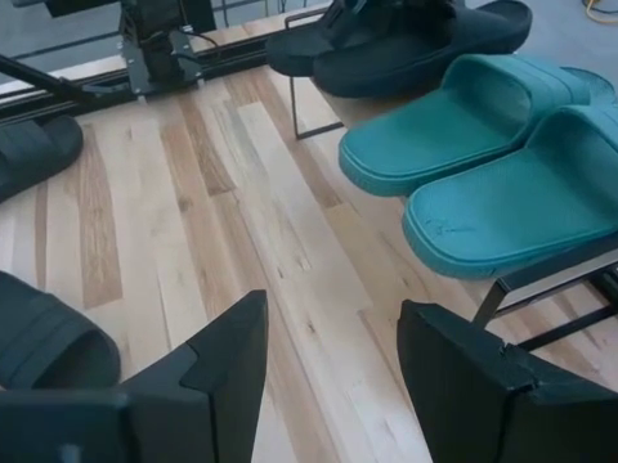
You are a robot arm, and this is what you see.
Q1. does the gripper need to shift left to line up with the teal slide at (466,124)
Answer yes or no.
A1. No

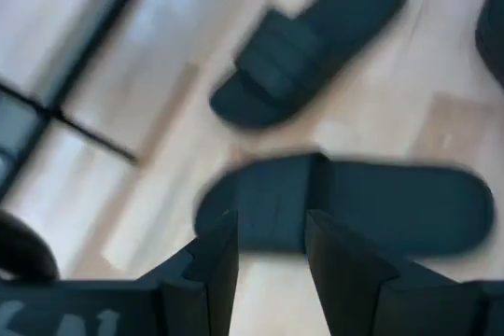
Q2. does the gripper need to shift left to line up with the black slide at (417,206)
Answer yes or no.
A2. No

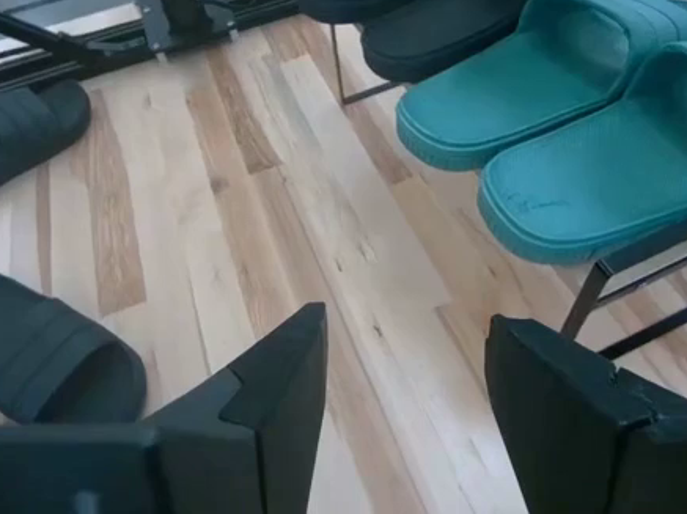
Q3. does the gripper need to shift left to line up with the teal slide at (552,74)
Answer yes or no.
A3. No

